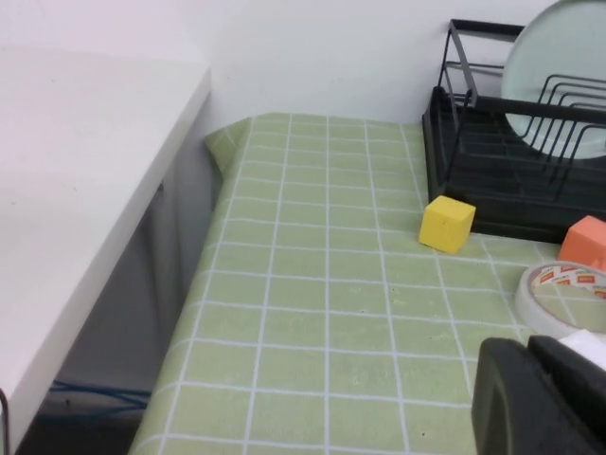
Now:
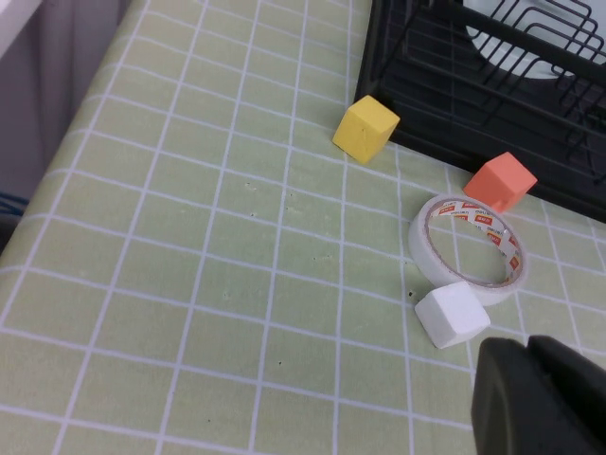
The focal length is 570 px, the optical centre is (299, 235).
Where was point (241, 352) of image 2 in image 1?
[383, 428]
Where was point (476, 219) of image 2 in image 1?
[579, 280]
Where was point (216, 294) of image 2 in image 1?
[346, 381]
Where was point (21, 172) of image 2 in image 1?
[141, 363]
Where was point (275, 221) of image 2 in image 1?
[384, 313]
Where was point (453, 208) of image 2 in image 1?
[552, 274]
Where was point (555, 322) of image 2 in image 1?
out of view
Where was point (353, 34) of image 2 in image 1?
[413, 159]
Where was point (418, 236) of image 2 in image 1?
[526, 302]
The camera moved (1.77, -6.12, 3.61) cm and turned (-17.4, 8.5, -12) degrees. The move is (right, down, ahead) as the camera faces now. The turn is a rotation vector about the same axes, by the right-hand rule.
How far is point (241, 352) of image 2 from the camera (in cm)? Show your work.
In image 1: (383, 428)
Lens distortion: small
Corrected for the turn = (383, 428) rotated by (17.4, -8.5, 12) degrees = (274, 252)
Disparity in y = 252 − 352 = -100 px
Pixels from centre = 252 − 235 = 17 px
Depth = (focal length × move down − pixels from centre × move ahead) ÷ disparity = (570 × (-6.12) − 17 × 3.61) ÷ (-100) = (-3488.4 − 61.37) ÷ (-100) = -3549.77 ÷ (-100) = 35.5 cm
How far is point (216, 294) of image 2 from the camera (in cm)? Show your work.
In image 1: (346, 381)
Lens distortion: small
Corrected for the turn = (346, 381) rotated by (17.4, -8.5, 12) degrees = (248, 203)
Disparity in y = 203 − 294 = -91 px
Pixels from centre = 203 − 235 = -32 px
Depth = (focal length × move down − pixels from centre × move ahead) ÷ disparity = (570 × (-6.12) − (-32) × 3.61) ÷ (-91) = (-3488.4 − (-115.52)) ÷ (-91) = -3372.88 ÷ (-91) = 37.1 cm
